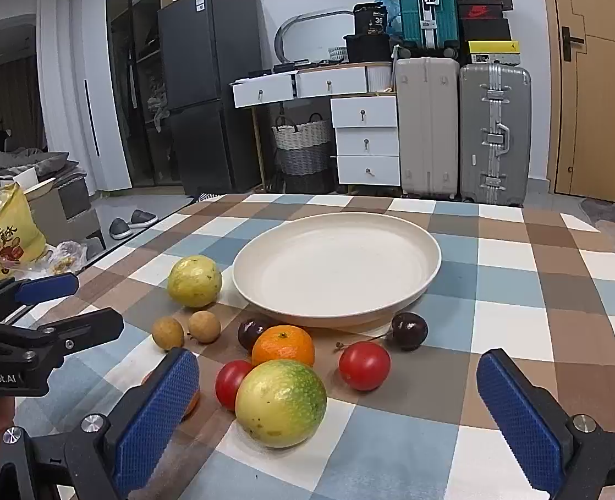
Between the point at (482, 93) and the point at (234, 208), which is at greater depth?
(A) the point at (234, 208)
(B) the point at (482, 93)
B

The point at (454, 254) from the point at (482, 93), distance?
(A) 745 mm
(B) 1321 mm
B

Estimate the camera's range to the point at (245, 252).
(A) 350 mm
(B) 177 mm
A

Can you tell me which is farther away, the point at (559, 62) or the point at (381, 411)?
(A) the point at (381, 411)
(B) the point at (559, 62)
B

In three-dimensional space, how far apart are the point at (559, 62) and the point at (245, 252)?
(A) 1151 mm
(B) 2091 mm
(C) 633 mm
B

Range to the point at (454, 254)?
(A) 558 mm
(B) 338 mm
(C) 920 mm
B

